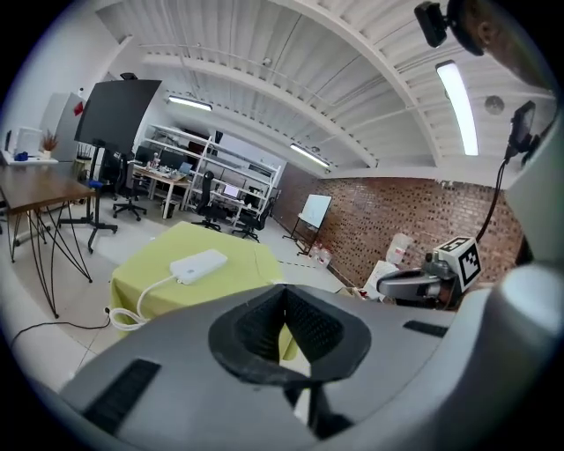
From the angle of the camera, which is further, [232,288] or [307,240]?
[307,240]

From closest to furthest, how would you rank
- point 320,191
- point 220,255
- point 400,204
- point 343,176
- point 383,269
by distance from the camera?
point 220,255 < point 383,269 < point 400,204 < point 343,176 < point 320,191

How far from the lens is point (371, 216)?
2.43 m

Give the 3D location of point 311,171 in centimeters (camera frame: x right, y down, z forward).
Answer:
(94.7, -166.8, 412.3)

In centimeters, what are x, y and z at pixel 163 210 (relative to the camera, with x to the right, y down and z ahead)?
(-239.1, -23.2, 215.3)

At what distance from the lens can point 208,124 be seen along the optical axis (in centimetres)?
292.9

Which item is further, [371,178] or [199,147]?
[199,147]

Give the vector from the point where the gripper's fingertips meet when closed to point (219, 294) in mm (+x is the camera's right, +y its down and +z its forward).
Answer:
(-193, 161, 235)

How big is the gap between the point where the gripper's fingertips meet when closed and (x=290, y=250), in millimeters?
3323

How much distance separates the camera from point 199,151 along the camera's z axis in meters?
3.85

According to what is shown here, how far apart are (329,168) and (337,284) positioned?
3531 millimetres

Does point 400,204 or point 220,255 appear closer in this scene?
point 220,255

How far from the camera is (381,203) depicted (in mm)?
2307

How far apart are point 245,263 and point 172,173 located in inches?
115.95

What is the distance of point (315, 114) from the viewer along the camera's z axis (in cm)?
194.9

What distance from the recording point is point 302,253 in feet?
11.23

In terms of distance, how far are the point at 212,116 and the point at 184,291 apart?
4.35 metres

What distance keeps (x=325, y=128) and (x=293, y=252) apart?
9.314 ft

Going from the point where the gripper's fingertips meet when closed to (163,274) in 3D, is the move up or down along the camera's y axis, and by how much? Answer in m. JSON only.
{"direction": "down", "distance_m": 0.100}

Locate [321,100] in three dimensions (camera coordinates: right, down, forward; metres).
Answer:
(0.638, -2.004, 1.689)

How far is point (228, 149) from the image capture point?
2.89m

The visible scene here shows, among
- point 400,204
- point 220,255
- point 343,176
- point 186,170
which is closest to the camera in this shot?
point 220,255

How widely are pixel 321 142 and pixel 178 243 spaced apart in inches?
132.71

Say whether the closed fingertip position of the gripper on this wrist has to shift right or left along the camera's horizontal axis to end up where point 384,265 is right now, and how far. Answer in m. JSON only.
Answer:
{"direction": "right", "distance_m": 1.535}

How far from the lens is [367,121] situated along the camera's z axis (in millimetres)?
1539

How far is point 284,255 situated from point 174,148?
3663 mm

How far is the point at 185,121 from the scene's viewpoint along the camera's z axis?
300.2 centimetres
